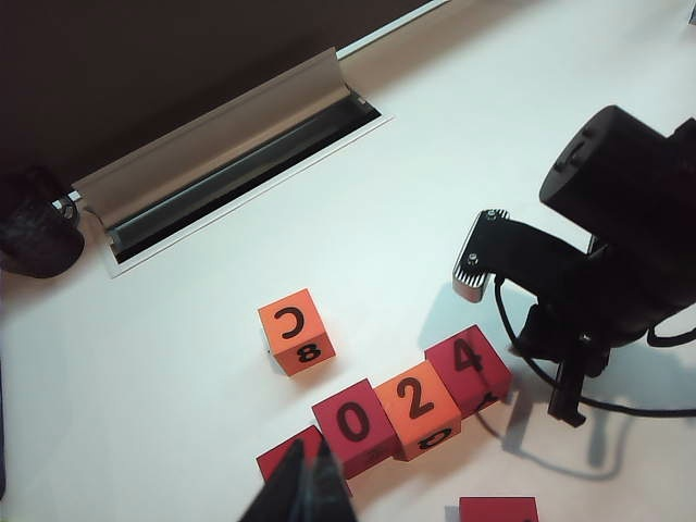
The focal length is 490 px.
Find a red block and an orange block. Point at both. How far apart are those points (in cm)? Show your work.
Red block: at (359, 432), depth ≈ 37.9 cm
Orange block: at (294, 326), depth ≈ 43.9 cm
Offset across the image ≈ 9.3 cm
Depth offset = 43.9 - 37.9 = 6.0 cm
Distance = √(offset across the image² + depth offset²) = √(9.3² + 6.0²) = 11.1 cm
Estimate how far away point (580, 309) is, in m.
0.308
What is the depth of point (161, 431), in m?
0.459
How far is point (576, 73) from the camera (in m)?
0.636
